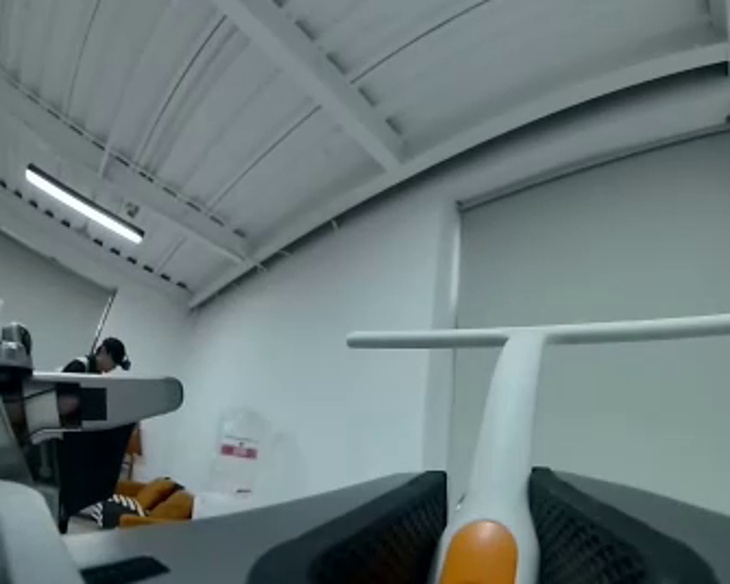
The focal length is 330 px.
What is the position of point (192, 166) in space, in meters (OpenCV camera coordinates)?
(-1.336, -0.921, 2.500)

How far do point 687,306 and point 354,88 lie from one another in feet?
6.26

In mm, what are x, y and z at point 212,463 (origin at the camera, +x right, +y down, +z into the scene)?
(-865, 878, 1708)

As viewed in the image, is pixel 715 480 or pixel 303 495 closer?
pixel 715 480

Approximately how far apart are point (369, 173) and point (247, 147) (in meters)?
0.87

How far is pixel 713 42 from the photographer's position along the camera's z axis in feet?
2.32

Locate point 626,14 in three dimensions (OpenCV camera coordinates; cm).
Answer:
(104.1, -133.3, 92.9)

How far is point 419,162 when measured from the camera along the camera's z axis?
1.84 metres

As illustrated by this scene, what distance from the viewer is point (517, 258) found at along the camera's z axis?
1.43m

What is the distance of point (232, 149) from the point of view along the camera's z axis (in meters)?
2.29

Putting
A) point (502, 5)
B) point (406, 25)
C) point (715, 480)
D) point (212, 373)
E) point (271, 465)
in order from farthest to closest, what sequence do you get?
point (212, 373)
point (271, 465)
point (406, 25)
point (502, 5)
point (715, 480)

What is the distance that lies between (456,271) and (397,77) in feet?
3.56

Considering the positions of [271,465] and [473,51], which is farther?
[271,465]

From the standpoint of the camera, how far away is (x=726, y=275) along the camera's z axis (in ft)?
2.29

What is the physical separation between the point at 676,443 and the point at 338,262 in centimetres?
206.3

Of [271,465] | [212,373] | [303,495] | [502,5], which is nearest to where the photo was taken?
[502,5]

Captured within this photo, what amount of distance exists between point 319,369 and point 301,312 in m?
0.55

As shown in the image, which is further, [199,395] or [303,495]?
[199,395]

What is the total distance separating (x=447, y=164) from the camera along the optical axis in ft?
6.25

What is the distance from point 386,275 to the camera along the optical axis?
5.967 ft

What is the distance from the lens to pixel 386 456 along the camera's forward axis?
1.30 m

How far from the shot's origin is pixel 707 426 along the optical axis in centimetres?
59.4

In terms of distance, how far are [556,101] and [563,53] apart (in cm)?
26.4
